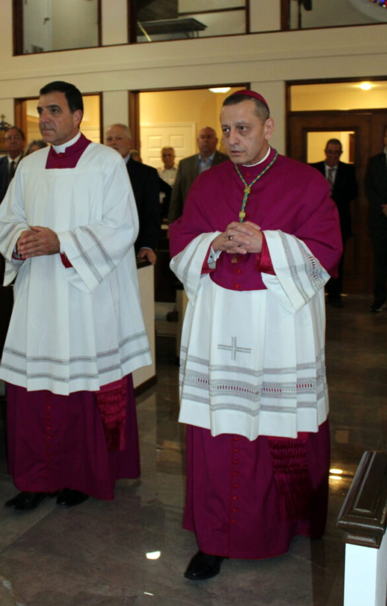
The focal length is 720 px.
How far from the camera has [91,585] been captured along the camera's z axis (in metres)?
2.61

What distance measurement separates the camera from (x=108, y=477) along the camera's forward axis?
326cm

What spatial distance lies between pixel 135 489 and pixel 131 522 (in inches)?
13.5

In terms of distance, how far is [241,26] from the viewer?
29.8 ft

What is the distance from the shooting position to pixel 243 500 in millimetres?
2664

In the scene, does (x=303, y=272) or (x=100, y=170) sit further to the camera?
(x=100, y=170)

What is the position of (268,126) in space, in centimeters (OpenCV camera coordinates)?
(27, -63, 259)

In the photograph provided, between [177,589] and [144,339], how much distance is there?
3.87 ft

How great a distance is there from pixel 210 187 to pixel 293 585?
4.89 ft

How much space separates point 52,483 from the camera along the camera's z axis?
330cm

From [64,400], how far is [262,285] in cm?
117

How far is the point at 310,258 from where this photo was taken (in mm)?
2539

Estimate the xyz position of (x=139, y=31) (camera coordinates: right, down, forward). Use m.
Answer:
(-0.72, -3.61, 9.67)

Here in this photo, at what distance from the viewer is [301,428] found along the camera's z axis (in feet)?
8.55

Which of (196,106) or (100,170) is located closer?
(100,170)

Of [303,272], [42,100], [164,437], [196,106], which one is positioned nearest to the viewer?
[303,272]

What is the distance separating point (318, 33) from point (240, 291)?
6962 millimetres

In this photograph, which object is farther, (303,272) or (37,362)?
(37,362)

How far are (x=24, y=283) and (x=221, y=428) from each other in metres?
1.20

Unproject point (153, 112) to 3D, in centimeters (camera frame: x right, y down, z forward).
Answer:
(-70, -334, 1274)

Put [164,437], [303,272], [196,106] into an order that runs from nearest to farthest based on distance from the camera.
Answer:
1. [303,272]
2. [164,437]
3. [196,106]

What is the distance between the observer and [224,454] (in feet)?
8.76

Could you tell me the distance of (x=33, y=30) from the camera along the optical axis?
33.9 feet
